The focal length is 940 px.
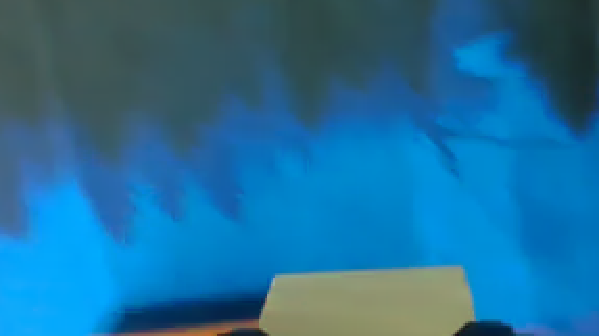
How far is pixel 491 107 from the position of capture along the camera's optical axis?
0.374m

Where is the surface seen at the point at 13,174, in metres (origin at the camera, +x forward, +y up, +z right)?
(0.414, -0.002, -0.120)

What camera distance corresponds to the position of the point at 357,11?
376mm

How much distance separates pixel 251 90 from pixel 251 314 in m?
0.096

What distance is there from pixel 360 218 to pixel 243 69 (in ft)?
0.257

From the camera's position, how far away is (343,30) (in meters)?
0.379

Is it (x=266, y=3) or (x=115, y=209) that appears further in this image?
(x=115, y=209)

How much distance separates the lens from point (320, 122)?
1.272 ft

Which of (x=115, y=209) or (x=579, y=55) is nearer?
(x=579, y=55)

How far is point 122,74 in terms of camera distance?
397mm

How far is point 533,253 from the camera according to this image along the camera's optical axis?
15.29 inches

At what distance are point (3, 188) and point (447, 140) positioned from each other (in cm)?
18.9

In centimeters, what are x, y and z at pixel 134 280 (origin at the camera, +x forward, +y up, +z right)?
(41.7, -4.7, -7.0)

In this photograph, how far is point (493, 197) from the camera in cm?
38.4

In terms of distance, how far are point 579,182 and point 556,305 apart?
0.054m

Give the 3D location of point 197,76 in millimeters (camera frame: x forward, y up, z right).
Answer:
(393, 38, -42)

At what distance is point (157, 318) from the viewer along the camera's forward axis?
0.419m

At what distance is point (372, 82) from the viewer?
1.248 feet

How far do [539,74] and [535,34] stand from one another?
16 millimetres

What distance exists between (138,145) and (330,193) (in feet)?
0.272
